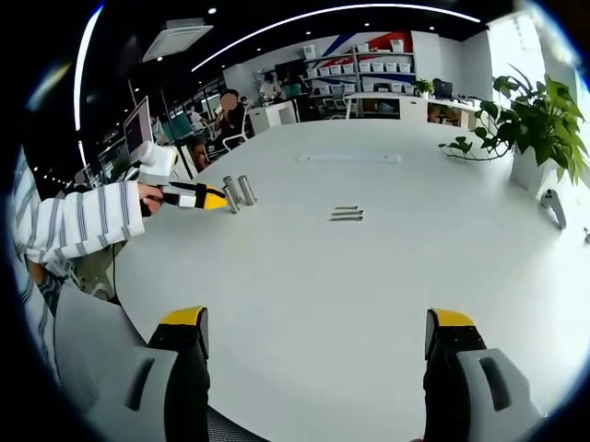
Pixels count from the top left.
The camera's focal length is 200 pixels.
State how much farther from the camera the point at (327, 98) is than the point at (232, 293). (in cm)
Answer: 389.2
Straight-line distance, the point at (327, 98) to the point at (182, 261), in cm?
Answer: 506.5
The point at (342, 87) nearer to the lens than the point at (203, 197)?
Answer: No
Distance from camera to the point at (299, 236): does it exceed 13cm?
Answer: Yes
